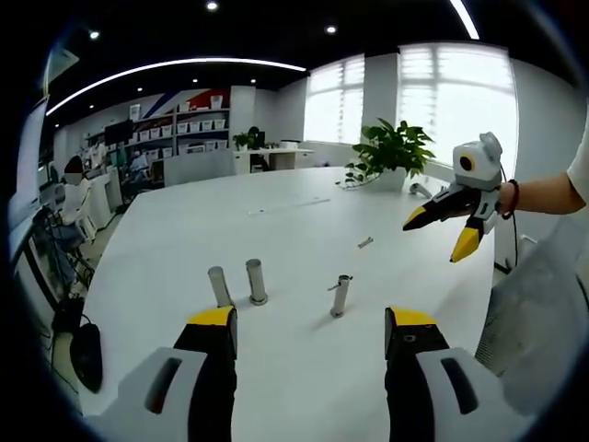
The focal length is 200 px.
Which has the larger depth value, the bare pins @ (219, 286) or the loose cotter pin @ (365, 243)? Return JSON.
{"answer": "loose cotter pin"}

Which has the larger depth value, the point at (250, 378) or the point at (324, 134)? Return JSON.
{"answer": "point at (324, 134)"}

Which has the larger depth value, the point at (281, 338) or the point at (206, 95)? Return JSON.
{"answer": "point at (206, 95)"}

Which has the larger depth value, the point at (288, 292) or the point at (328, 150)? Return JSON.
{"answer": "point at (328, 150)"}

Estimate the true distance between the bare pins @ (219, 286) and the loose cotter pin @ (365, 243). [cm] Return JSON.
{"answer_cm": 31.2}

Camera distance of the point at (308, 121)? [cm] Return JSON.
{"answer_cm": 397.6}

